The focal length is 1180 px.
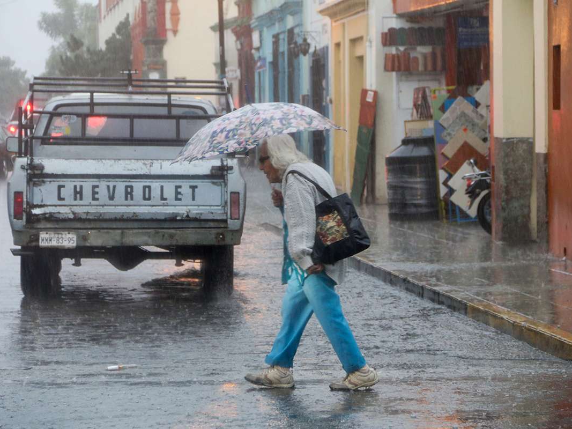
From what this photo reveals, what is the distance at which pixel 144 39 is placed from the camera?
198ft

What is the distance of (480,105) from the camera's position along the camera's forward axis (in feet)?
55.5

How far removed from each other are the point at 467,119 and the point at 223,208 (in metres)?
7.39

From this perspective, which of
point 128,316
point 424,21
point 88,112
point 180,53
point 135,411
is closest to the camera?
point 135,411

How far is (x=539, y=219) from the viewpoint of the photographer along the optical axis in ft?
44.4

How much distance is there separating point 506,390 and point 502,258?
6.06m

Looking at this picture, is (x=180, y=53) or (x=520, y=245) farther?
(x=180, y=53)

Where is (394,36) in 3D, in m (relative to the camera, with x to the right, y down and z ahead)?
(1.84, -3.00, 19.91)

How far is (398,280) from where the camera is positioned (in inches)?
455

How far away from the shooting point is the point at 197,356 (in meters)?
8.01

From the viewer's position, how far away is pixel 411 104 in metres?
20.3

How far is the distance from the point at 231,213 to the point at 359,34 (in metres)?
12.5

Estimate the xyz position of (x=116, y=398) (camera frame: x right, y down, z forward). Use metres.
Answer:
(-0.95, 1.03, 6.61)

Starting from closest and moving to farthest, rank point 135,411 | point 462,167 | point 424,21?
point 135,411, point 462,167, point 424,21

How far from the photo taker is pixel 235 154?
10788 mm

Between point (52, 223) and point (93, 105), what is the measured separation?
1453 millimetres

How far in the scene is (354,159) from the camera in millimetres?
22221

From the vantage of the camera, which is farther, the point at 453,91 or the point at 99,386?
the point at 453,91

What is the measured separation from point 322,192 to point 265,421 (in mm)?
1361

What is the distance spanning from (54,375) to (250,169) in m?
29.0

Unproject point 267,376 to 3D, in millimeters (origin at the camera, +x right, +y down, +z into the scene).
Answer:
(-106, 945, 6879)

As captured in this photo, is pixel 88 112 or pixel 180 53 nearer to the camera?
pixel 88 112

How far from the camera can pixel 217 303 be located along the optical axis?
10.6 m
